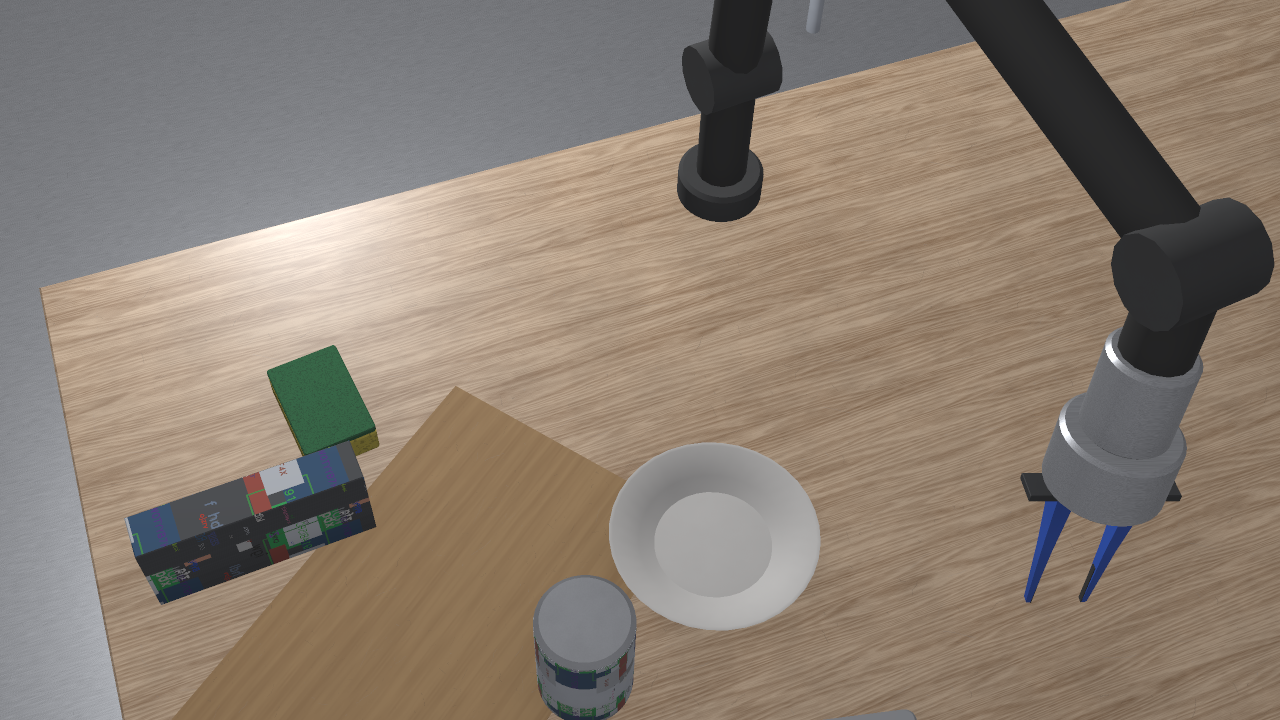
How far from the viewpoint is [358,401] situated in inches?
48.44

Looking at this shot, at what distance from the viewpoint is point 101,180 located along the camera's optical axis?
2622 mm

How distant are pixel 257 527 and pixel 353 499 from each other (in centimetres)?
7.6

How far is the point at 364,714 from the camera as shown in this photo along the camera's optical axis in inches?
43.54

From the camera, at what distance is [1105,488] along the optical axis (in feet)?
3.110

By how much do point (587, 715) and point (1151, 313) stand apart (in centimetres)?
50.2

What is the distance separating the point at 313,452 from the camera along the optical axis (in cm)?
120.1

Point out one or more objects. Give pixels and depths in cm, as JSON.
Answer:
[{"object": "box", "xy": [251, 522], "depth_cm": 111.5}, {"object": "can", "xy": [584, 648], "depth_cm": 102.4}]

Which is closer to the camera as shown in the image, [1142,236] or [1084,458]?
[1142,236]

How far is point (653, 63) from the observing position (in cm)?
283.3

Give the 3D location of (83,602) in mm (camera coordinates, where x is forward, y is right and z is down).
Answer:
(2148, -822, 358)

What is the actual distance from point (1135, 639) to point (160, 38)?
230.3 centimetres

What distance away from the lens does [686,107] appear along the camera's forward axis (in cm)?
276.7

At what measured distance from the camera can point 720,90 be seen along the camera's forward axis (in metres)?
1.255

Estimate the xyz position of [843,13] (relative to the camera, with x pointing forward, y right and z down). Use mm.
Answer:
(2930, 410, -698)

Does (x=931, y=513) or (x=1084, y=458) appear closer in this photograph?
(x=1084, y=458)

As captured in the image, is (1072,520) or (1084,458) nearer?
(1084,458)

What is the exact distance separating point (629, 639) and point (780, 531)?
0.704ft
